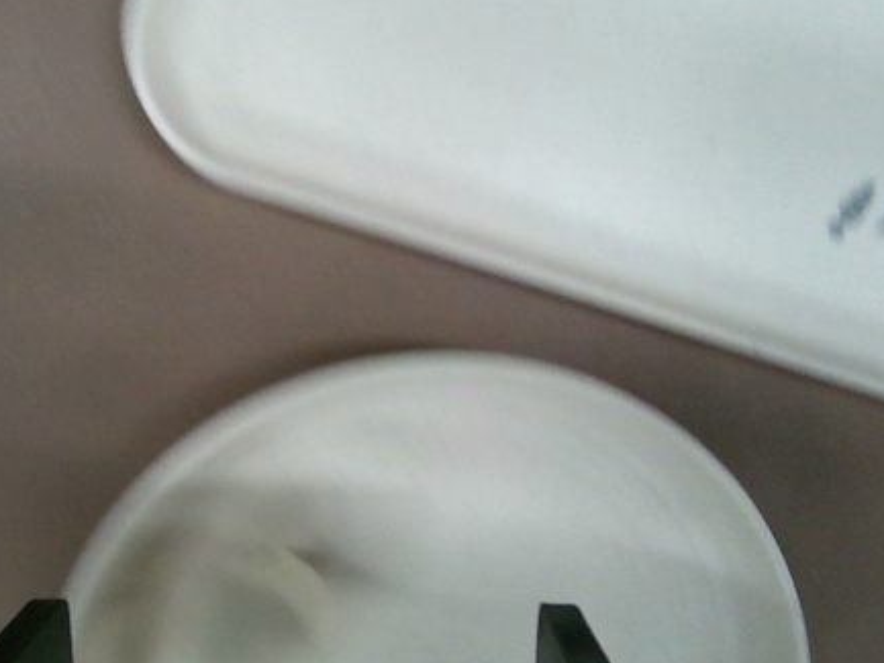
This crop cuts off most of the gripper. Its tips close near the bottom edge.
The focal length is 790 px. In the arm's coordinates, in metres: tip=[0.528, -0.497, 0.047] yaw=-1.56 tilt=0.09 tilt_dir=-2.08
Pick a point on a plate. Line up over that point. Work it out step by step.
Plate: pixel (309, 596)
Spot straight below the gripper: (300, 568)
Offset right in the picture ≈ 0.003 m
Offset up in the picture ≈ -0.008 m
Picture right, in the arm's axes = (cos(yaw), sin(yaw)) = (cos(-1.56), sin(-1.56)) = (0.011, -1.000)
Picture up, in the arm's axes = (-sin(yaw), cos(yaw)) = (1.000, 0.011)
Move = offset right × picture right + offset up × picture up = 0.003 × (0.011, -1.000) + (-0.008) × (1.000, 0.011) = (-0.008, -0.003) m
Target = tip + move = (0.528, -0.497) + (-0.008, -0.003) = (0.520, -0.500) m
Distance to move = √((-0.008)² + (-0.003)²) = 0.009 m
Lined up to begin with (within 0.02 m)? 0.009 < 0.02, so yes
